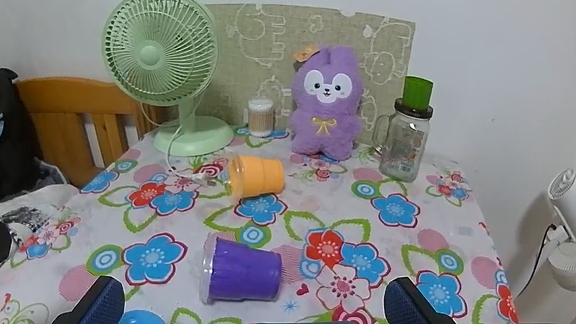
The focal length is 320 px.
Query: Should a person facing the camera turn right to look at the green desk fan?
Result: yes
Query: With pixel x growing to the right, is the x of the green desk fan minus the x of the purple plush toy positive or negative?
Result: negative
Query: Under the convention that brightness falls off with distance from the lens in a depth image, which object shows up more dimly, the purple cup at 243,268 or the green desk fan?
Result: the green desk fan
